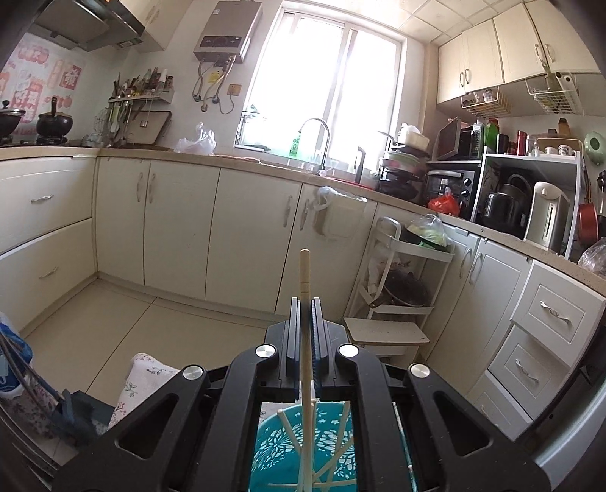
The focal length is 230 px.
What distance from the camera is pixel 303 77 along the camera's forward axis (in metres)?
1.354

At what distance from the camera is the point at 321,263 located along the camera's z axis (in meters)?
1.110

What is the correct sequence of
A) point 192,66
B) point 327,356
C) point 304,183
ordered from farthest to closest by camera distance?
point 192,66 → point 304,183 → point 327,356

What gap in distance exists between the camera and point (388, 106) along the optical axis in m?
1.479

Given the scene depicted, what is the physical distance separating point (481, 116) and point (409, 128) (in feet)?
1.915

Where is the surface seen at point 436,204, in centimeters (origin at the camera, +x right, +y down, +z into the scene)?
(74.0, -23.0, 111.0)

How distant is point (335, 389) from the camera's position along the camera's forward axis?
66mm

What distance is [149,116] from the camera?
1.162 m

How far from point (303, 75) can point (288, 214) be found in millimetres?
1132

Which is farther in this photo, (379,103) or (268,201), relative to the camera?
(379,103)

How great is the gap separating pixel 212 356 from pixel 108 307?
637 millimetres

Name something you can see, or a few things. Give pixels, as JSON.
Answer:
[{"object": "chopstick", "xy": [305, 280]}, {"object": "teal basket", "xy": [276, 463]}]

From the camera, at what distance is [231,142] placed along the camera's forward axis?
55.00 inches

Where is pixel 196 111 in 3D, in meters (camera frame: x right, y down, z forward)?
(-0.717, -0.923, 1.291)

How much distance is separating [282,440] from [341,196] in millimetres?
846

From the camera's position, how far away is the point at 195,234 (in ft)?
3.325

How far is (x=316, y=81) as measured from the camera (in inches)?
54.15

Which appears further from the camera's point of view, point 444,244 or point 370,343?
point 444,244
